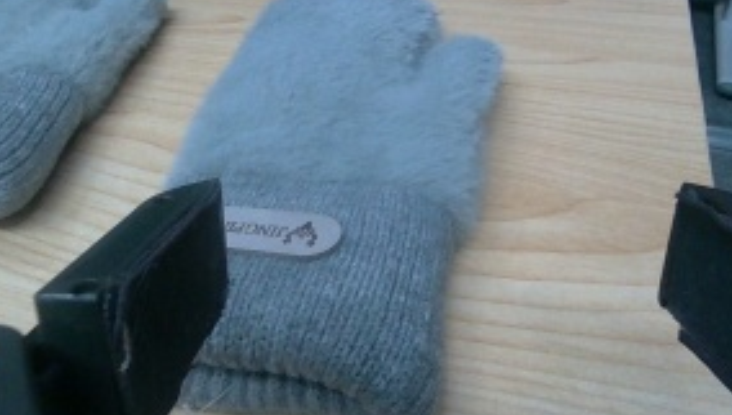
The distance from the camera to the spot at (70, 117) is 212 mm.
For the spot at (661, 83) versus the spot at (274, 372), the deeper object is the spot at (661, 83).
The distance between the lens and the spot at (16, 166) is 183 mm.
Between the spot at (117, 380) and the spot at (16, 166), the distance is 149 mm.
In terms of distance to the camera, between the spot at (119, 274) and the spot at (524, 137) the larger belongs to the spot at (524, 137).
From the look of it, the spot at (117, 380) is 64 mm from the camera.
